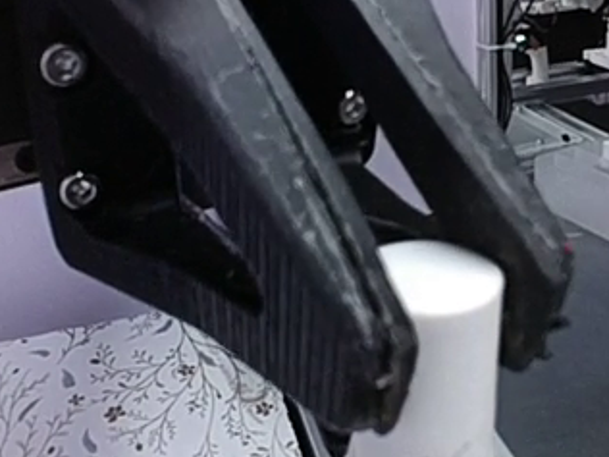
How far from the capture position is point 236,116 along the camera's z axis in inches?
2.44

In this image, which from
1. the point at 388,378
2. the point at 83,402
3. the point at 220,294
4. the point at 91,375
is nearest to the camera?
the point at 388,378

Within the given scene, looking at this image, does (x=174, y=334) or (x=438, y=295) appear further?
(x=174, y=334)

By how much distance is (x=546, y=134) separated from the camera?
3.133ft

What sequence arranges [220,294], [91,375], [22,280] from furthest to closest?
[22,280] → [91,375] → [220,294]

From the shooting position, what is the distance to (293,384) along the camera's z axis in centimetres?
6.6

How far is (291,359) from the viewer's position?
0.064 m

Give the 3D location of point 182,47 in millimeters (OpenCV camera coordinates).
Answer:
(-13, -18, 66)

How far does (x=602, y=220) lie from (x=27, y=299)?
0.631 metres

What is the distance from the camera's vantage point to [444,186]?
2.65 inches

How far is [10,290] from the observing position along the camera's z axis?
26.59 inches

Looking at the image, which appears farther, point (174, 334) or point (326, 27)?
point (174, 334)

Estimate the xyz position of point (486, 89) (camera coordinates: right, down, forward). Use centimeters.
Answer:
(19.7, -15.1, 68.5)

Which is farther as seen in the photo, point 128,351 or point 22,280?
point 22,280

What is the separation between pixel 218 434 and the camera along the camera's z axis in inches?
19.51

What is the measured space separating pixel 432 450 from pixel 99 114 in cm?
6.6

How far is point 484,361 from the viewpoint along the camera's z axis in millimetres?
61

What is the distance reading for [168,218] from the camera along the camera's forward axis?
101 mm

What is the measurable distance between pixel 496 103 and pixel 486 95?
14mm

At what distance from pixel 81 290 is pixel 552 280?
69.1cm

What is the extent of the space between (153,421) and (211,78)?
0.501 meters

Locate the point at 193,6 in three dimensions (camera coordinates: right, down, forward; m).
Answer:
(-0.013, -0.024, 0.069)

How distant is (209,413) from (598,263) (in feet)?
1.336
